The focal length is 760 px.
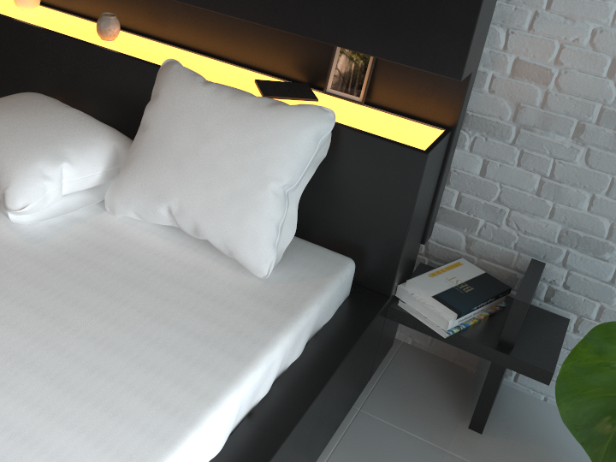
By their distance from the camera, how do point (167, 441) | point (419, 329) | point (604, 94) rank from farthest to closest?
1. point (419, 329)
2. point (604, 94)
3. point (167, 441)

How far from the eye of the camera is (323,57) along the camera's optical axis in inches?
84.4

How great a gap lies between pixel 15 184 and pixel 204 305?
56 cm

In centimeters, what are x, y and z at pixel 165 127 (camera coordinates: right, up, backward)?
(-37, 27, -193)

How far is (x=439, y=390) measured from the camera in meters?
2.32

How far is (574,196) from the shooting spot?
208 cm

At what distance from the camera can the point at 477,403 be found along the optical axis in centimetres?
215

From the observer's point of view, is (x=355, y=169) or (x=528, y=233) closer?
(x=355, y=169)

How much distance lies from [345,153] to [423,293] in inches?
17.3

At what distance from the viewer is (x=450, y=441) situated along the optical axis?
2.15 metres

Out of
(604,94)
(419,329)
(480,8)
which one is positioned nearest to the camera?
(480,8)

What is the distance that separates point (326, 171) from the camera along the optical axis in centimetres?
203

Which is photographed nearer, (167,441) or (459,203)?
(167,441)

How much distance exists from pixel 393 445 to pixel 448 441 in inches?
6.4

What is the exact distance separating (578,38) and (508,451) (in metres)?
1.12

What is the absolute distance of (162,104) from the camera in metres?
1.96

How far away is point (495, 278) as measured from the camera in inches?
86.7

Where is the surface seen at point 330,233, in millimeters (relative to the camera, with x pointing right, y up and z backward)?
(62, -7, -2101)

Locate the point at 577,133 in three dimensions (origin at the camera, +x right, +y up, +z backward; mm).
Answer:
(702, 255, -2012)

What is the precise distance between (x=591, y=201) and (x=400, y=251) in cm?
53

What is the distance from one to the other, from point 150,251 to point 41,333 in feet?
1.34

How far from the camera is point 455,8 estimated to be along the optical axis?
71.9 inches

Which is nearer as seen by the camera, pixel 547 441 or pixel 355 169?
pixel 355 169
